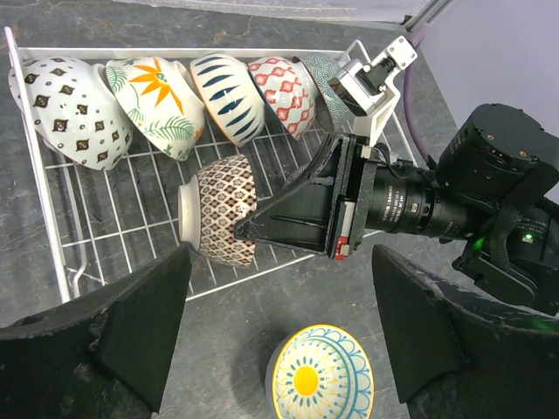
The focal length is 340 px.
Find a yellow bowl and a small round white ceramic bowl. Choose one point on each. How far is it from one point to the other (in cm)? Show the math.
Yellow bowl: pixel (319, 374), depth: about 40.4 cm
Small round white ceramic bowl: pixel (230, 95), depth: about 35.7 cm
Difference in the image plane: about 33.2 cm
Depth difference = 40.4 - 35.7 = 4.7 cm
Total distance = sqrt(difference in the image plane^2 + depth difference^2) = sqrt(33.2^2 + 4.7^2) = 33.5 cm
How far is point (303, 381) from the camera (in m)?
0.39
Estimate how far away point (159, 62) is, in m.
0.33
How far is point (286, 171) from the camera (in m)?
0.51
